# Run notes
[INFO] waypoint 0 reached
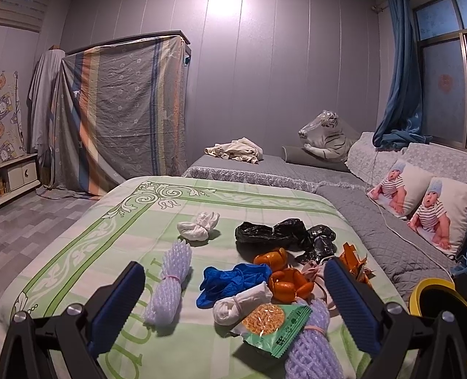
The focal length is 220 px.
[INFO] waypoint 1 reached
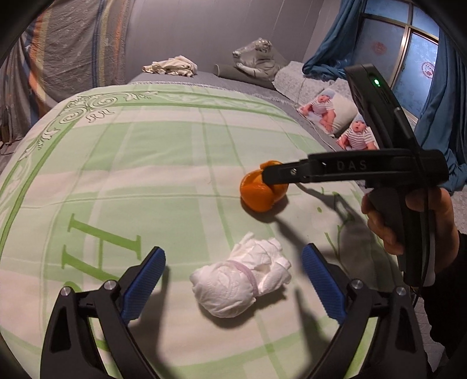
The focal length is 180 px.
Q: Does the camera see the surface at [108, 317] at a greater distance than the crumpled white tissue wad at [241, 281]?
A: No
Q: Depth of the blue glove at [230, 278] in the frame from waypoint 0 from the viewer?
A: 0.312 m
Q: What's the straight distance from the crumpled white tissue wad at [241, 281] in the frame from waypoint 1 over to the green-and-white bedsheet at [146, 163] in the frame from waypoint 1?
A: 0.172 m
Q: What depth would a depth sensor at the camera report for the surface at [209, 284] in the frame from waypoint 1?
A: 0.090 m
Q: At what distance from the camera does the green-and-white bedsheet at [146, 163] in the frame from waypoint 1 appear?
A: 0.195 m
